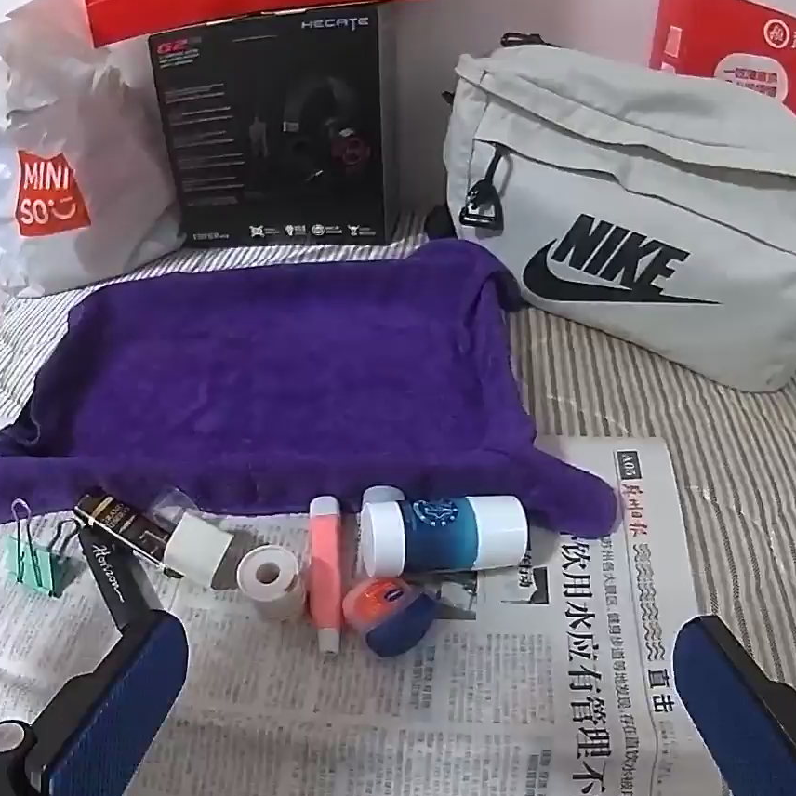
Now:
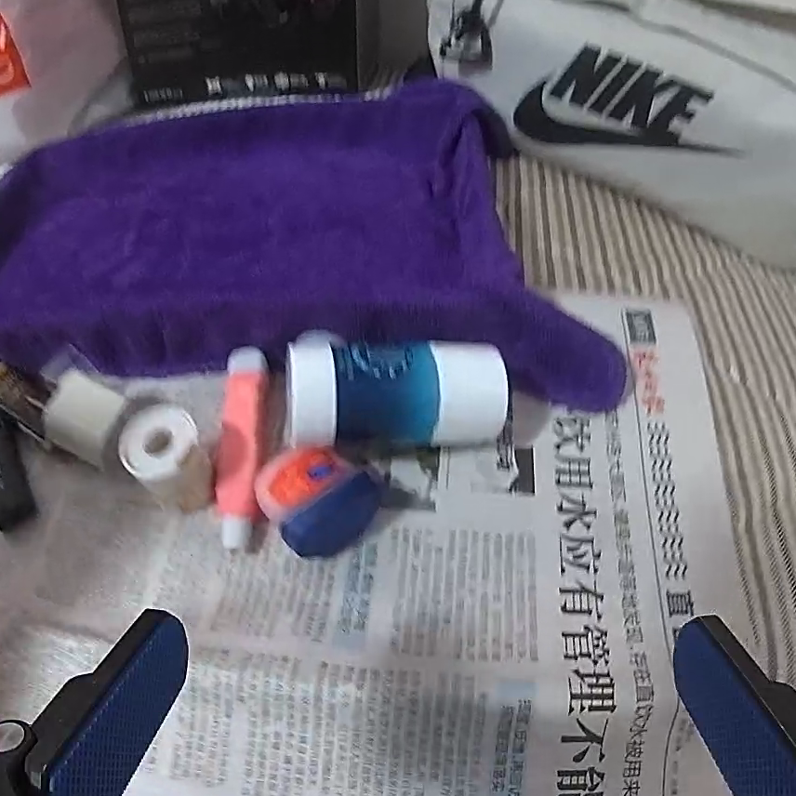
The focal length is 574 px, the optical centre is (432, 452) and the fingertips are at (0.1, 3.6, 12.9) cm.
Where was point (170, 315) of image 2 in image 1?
[262, 471]
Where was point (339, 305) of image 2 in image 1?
[396, 462]
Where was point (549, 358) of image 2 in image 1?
[557, 500]
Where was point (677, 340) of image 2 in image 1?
[658, 473]
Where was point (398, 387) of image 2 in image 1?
[448, 531]
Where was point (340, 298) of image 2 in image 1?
[394, 455]
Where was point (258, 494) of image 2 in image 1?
[345, 611]
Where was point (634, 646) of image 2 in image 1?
[624, 710]
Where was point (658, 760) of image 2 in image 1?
[645, 790]
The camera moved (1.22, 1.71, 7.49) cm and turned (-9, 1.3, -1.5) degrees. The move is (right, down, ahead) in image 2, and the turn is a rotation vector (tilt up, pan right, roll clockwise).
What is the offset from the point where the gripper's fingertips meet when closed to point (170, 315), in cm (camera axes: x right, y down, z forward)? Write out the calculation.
Match in image 1: (262, 471)
Lens distortion: too large to triangulate
Depth by eye ~ 21.2 cm
Right of the camera ~ -10.7 cm
Down from the camera ~ -5.6 cm
Offset = (right, down, depth) - fingertips = (-10.7, -5.6, 21.2) - (0.1, 3.6, 12.9) = (-10.8, -9.2, 8.3) cm
Between the fingers? no
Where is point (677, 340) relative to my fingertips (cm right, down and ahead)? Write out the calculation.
Match in image 1: (658, 473)
Lens distortion: too large to triangulate
Depth by eye ~ 24.4 cm
Right of the camera ~ 11.3 cm
Down from the camera ~ -5.1 cm
Offset = (right, down, depth) - fingertips = (11.3, -5.1, 24.4) - (0.1, 3.6, 12.9) = (11.2, -8.7, 11.5) cm
Between the fingers? no
